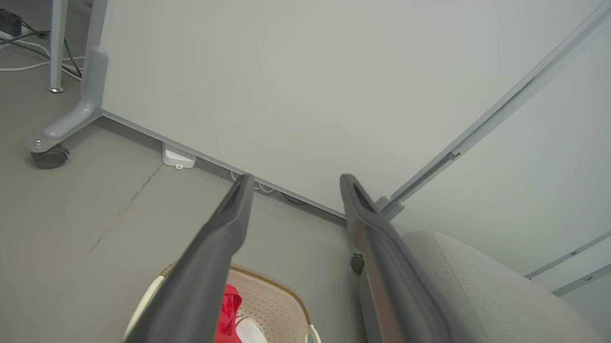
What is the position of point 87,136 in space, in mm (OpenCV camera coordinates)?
(-603, -77, 621)

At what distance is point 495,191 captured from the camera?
2.853ft

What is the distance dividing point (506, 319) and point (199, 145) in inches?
33.39

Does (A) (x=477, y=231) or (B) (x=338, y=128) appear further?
(A) (x=477, y=231)

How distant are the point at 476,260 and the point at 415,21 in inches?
23.74

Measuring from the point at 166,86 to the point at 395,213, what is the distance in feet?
2.890

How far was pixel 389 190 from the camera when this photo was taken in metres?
0.845

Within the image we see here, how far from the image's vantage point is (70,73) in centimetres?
73.9

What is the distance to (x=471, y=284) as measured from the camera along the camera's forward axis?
0.490 m

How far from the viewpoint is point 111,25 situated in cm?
50.2

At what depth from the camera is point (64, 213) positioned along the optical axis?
0.466 meters

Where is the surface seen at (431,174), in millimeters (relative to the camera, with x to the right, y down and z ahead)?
(445, 35, 809)

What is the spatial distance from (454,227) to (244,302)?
3.051ft

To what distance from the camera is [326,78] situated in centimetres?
59.5

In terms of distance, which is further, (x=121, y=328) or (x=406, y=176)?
(x=406, y=176)

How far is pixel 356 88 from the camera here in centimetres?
61.4

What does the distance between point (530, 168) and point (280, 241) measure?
3.014 feet

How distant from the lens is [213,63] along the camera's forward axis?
56.2 cm

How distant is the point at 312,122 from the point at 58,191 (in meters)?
0.623

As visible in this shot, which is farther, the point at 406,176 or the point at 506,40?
the point at 406,176

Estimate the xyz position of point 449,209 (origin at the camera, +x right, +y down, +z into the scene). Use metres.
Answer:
(0.584, 0.182, 0.924)

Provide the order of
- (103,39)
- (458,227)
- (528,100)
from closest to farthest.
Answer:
(103,39), (528,100), (458,227)

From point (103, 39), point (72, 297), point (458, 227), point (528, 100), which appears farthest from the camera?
point (458, 227)
